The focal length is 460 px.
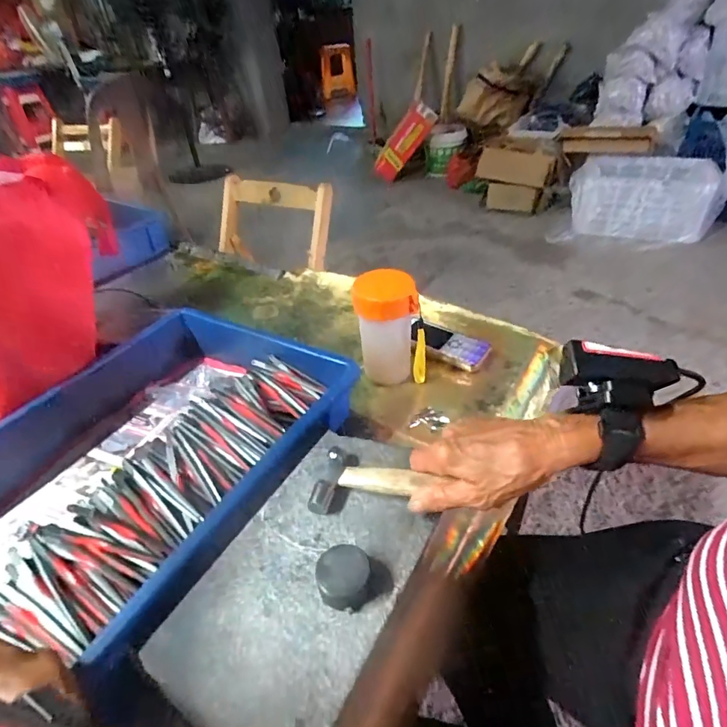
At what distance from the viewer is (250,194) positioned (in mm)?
1282

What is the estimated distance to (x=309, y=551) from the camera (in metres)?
0.347

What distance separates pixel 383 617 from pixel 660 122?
2.536 metres

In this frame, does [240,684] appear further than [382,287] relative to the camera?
No

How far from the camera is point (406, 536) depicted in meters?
0.354

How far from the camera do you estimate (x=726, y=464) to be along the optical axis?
1.034 feet

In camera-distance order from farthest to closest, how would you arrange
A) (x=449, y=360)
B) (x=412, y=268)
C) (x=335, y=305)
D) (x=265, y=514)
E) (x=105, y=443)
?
1. (x=412, y=268)
2. (x=335, y=305)
3. (x=449, y=360)
4. (x=105, y=443)
5. (x=265, y=514)

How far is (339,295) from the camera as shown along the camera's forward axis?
2.446 feet

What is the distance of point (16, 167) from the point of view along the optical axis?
570mm

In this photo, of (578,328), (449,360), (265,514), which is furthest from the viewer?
(578,328)

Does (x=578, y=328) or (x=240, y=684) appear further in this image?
(x=578, y=328)

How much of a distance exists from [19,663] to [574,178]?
243.2 cm

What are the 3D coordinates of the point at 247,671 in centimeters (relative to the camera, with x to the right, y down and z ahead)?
(-7.3, 19.3, 28.7)

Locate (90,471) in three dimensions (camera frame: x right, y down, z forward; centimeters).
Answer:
(-29.0, 11.5, 48.6)

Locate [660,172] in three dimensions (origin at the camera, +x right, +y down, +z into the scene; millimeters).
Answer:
(1338, -860, 2059)

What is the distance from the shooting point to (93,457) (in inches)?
19.69

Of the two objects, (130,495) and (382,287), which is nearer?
(130,495)

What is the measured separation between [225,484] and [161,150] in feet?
7.738

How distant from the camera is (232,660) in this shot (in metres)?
0.293

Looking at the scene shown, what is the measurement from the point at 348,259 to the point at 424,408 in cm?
121.4

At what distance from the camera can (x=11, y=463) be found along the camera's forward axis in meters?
0.471

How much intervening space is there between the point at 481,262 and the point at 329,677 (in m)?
1.677

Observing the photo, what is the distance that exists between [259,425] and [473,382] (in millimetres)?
267
